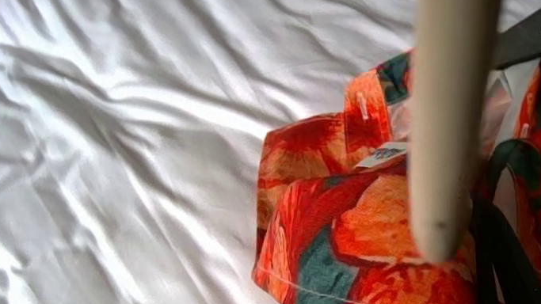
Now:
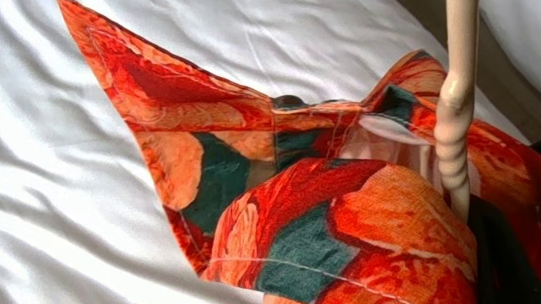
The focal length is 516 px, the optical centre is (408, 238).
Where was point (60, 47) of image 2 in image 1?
out of view
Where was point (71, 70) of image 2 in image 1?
[300, 0]
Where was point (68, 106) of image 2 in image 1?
[300, 31]
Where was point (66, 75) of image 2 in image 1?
[296, 5]
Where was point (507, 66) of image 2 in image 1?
out of view
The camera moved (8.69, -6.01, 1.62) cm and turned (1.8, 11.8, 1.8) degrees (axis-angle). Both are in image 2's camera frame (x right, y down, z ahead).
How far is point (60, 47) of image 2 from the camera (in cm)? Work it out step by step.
Match in image 1: out of view, so can't triangulate
Estimated depth ≈ 45.7 cm
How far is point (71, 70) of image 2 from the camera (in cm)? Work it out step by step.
Match in image 1: (300, 0)
Lens distortion: small
Without the rotation = (300, 0) rotated by (-1.8, -11.8, -1.8) degrees = (177, 9)
Parallax in x = 177 − 71 = 106 px
Pixels from centre = 177 − 408 = -231 px
Depth = (focal length × move right − pixels from centre × move ahead) / parallax = (516 × 8.69 − (-231) × 1.62) / 106 = (4484.04 − (-374.22)) / 106 = 4858.26 / 106 = 45.8 cm
